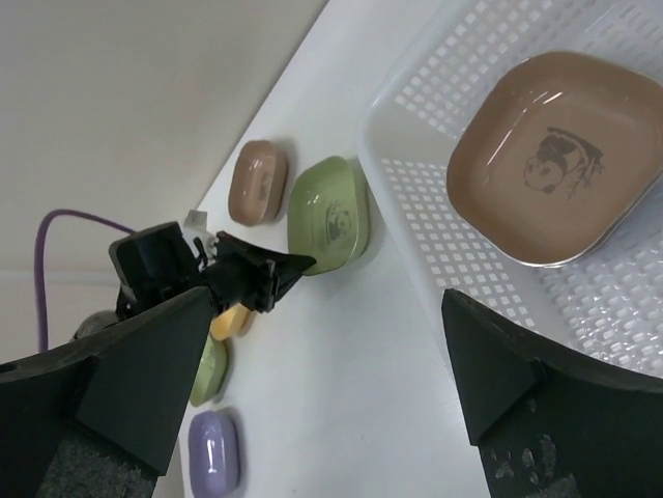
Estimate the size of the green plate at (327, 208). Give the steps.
True span ~ 14.6 cm
Opposite edges: (328, 158), (328, 271)
Apparent span = 271 - 158 = 113 px
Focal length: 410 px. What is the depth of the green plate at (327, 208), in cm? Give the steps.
Depth = focal length * true span / apparent span = 410 * 14.6 / 113 = 53.0 cm
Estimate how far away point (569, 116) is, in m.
0.303
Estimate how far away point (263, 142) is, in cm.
67.0
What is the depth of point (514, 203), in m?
0.328
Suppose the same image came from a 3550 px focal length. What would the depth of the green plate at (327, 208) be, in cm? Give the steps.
Depth = focal length * true span / apparent span = 3550 * 14.6 / 113 = 458.7 cm
